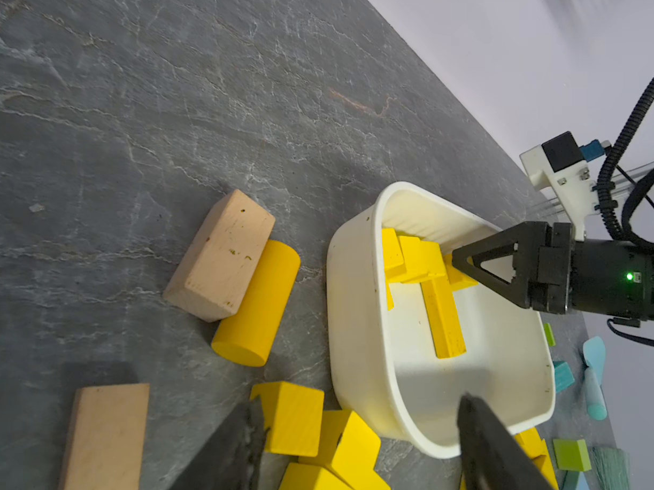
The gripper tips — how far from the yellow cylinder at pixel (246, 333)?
About 10.1 cm straight-line.
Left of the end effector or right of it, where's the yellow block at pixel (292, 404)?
Left.
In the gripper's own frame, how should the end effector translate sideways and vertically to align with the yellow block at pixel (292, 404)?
To center the yellow block at pixel (292, 404) on the tool axis, the gripper moves 3.0 cm left and 7.6 cm down.
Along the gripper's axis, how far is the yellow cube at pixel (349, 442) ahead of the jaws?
The yellow cube at pixel (349, 442) is 6.3 cm ahead.
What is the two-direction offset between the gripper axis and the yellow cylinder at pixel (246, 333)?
The sideways and vertical offset from the gripper's axis to the yellow cylinder at pixel (246, 333) is 5.3 cm left and 4.3 cm down.
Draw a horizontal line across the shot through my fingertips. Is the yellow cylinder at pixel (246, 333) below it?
No.
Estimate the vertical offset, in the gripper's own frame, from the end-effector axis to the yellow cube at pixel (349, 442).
For the arm to point straight at the yellow cube at pixel (349, 442), its up/down shift in the gripper frame is 10.8 cm down.
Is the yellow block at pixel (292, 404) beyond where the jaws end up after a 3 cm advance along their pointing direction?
yes
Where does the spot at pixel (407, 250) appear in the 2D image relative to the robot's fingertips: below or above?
In the 2D image, the spot at pixel (407, 250) is above the robot's fingertips.
